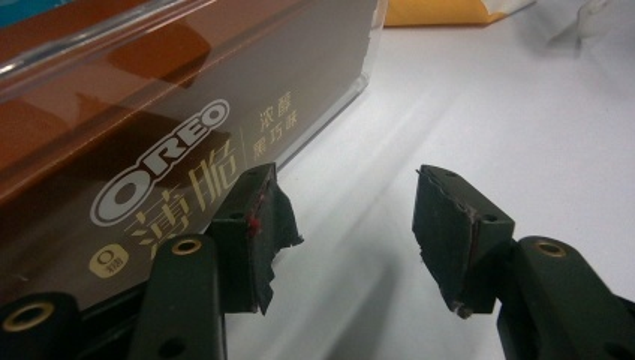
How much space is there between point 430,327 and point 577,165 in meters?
0.111

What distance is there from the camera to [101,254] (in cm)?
7.7

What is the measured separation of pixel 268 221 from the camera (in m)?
0.081

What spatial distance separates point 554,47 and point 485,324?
19.5cm

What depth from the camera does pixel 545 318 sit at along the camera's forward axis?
0.163 feet

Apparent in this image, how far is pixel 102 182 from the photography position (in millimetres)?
67

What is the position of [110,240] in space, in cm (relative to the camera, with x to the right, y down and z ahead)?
(-4.9, 1.4, 7.7)

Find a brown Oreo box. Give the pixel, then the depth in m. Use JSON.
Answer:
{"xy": [150, 113], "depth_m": 0.069}

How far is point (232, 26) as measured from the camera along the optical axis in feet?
0.255

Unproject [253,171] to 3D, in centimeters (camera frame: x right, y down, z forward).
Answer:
(-1.9, -0.3, 9.5)

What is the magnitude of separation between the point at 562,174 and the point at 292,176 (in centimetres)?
12.3

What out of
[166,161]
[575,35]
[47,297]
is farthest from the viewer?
[575,35]

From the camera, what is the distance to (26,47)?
0.241 feet

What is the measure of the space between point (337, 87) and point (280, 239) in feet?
0.270

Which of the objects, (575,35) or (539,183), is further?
(575,35)

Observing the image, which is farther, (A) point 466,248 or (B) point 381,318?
(B) point 381,318

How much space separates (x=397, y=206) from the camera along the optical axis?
131 millimetres

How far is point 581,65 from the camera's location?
0.654ft
